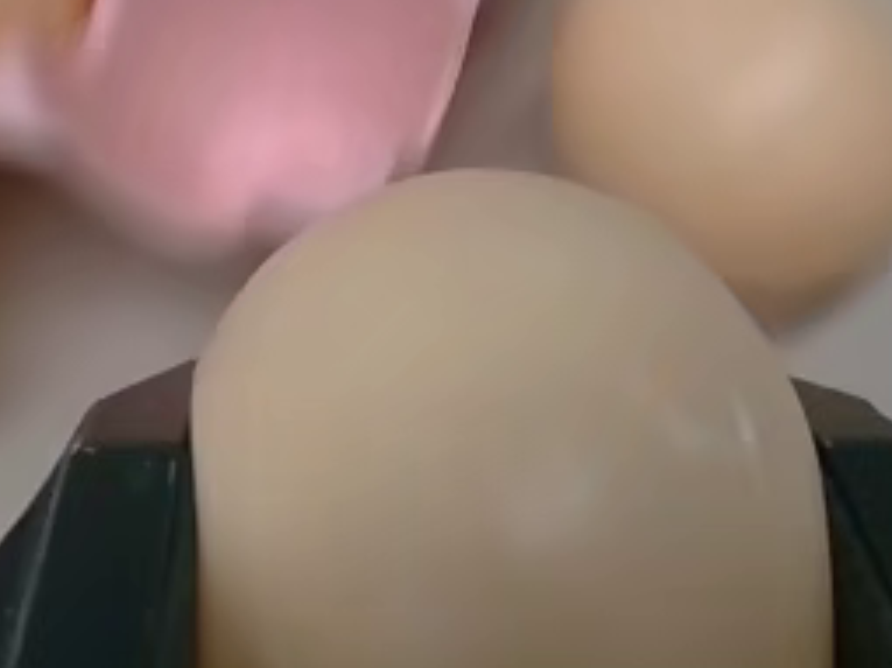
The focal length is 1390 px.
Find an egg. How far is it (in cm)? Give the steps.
Position in the image: (519, 599)
Edge pixels: (201, 614), (827, 598)
Span in the image = sqrt((827 - 201)**2 + (614 - 598)**2) = 626 px
Actual span ~ 3.4 cm
Distance = focal length * actual span / span in the image = 1390 * 3.4 / 626 = 7.5 cm
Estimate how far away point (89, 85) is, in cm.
16.2
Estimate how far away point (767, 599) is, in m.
0.072
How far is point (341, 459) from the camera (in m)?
0.073
